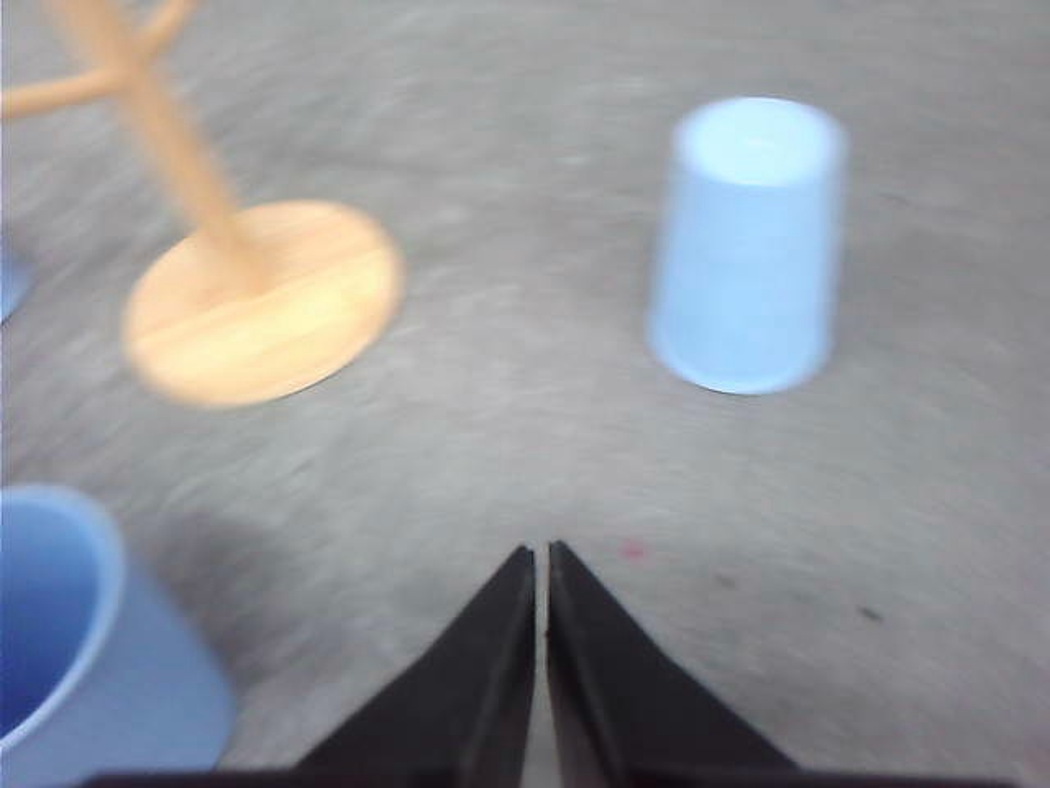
Measure longest side of the inverted cup at pixel 750,245. Write numbers in words.
=> five inches
would the inverted cup at pixel 750,245 be more than 7 inches across
(Y/N)
=> N
So how far away from us is the inverted cup at pixel 750,245 in this picture? Write numbers in words.
=> twelve inches
